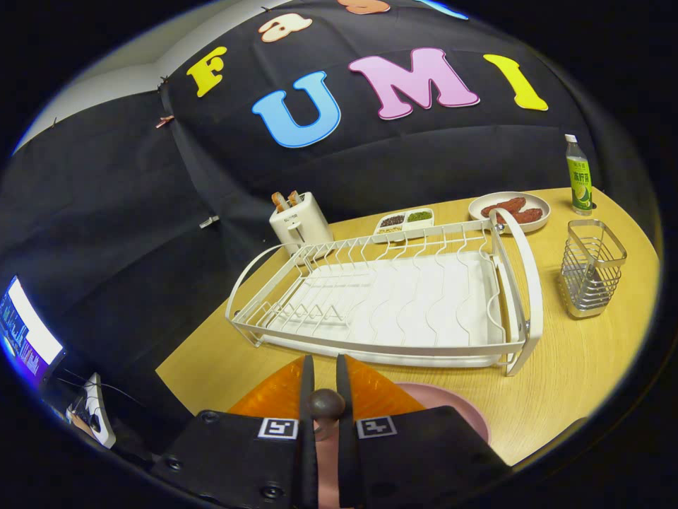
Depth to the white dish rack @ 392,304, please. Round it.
Roughly 35 cm
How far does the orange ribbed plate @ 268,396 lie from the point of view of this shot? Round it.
Roughly 8 cm
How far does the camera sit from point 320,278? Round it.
Roughly 51 cm
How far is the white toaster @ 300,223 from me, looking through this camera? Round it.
Roughly 55 cm
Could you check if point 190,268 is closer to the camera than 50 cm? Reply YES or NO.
NO
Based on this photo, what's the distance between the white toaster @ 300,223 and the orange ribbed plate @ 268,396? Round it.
Roughly 49 cm
